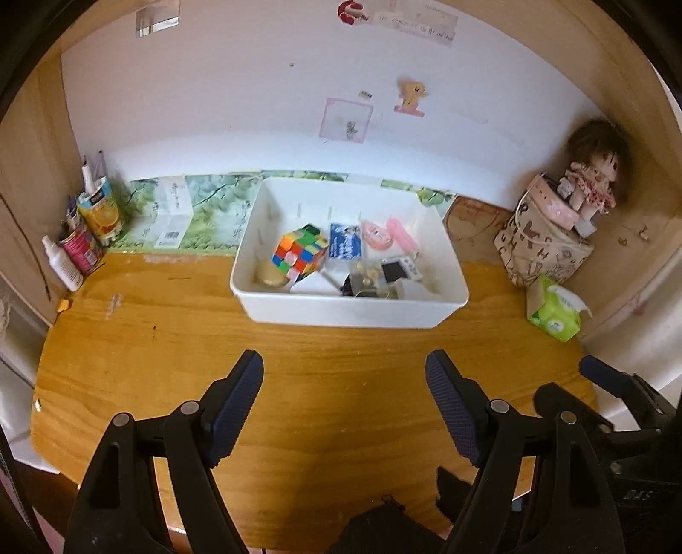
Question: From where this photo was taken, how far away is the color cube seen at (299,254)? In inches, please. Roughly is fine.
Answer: 14 inches or so.

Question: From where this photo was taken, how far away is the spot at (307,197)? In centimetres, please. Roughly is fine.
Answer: I'd say 46 centimetres.

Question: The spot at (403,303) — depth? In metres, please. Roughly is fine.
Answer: Approximately 0.31 metres.

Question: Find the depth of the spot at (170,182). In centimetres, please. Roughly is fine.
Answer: I'd estimate 39 centimetres.

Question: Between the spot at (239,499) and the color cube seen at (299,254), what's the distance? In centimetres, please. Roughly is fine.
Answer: Approximately 34 centimetres.

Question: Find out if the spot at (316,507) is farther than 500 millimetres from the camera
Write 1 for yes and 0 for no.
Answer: 0

